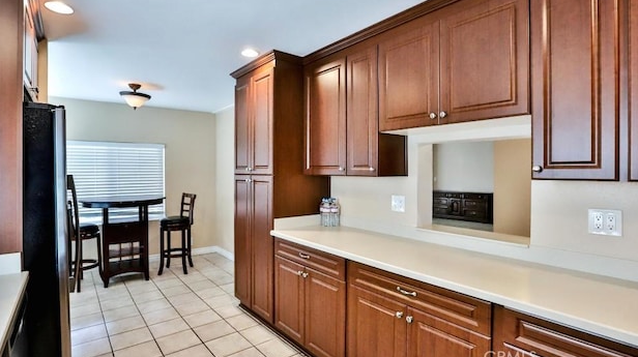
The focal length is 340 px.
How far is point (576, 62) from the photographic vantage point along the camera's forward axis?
1446mm

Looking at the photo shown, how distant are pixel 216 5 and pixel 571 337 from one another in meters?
2.36

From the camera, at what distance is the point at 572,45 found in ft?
4.79

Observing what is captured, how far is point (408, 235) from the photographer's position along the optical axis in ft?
8.12

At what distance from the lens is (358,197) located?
9.58 feet

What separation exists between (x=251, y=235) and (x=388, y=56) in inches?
77.7

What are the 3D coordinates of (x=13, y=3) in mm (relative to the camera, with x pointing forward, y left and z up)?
(1593, 1463, 838)

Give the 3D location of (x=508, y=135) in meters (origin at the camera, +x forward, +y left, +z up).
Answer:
(1.99, -1.11, 0.26)

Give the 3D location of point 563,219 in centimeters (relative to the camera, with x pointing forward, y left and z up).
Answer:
(172, -124, -21)

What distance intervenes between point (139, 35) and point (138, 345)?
7.90 feet

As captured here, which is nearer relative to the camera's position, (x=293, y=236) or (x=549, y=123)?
(x=549, y=123)

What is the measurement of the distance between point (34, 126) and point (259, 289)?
6.82 ft

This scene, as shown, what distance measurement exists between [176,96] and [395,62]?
3.24 metres

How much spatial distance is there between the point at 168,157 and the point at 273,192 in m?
3.07

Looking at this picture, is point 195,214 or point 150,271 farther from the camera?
point 195,214

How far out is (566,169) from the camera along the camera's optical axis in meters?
1.48

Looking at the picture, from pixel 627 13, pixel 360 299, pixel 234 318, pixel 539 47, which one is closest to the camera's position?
pixel 627 13

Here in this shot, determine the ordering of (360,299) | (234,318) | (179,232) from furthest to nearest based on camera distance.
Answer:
(179,232) → (234,318) → (360,299)

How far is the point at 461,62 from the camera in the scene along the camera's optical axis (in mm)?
1856

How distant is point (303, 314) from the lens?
249 cm

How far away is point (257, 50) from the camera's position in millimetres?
2772

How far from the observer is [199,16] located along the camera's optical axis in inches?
85.2

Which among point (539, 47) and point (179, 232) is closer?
point (539, 47)
